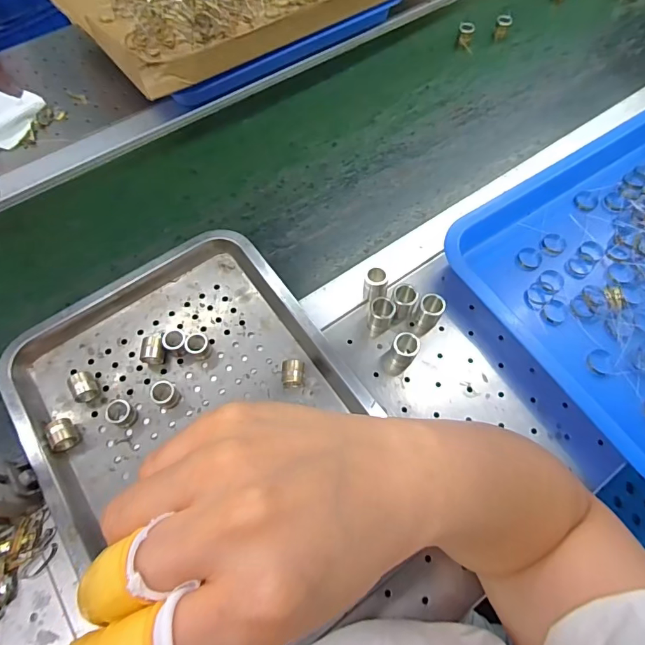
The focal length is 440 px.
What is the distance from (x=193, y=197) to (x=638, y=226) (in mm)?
478

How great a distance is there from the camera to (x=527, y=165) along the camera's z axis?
507 millimetres

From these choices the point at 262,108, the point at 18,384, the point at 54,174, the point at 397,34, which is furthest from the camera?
the point at 397,34

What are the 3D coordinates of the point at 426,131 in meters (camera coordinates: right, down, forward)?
(0.128, -0.234, 0.542)

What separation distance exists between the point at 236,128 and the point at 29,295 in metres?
0.304

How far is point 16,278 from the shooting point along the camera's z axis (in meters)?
0.455

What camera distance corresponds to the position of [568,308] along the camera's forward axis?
0.426 meters

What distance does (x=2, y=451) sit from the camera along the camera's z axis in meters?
0.371

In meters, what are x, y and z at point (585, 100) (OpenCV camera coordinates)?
(0.337, -0.285, 0.566)

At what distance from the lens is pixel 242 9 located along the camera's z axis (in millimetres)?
554

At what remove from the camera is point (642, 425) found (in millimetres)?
378

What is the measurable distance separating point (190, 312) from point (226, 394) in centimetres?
9.1

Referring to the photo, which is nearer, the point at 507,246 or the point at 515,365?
the point at 515,365

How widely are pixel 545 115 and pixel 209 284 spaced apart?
1.523ft

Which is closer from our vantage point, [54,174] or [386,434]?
[386,434]

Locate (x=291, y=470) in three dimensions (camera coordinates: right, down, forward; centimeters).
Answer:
(-0.9, 4.3, 12.9)

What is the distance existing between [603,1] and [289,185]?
23.60 inches

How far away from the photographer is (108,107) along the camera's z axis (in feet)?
1.858

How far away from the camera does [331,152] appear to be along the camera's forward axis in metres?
0.530

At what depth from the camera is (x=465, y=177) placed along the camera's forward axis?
1.653 ft

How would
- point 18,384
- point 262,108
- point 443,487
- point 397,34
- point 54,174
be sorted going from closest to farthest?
point 443,487 < point 18,384 < point 54,174 < point 262,108 < point 397,34

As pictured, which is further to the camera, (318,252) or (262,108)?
(262,108)

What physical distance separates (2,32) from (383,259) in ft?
4.929
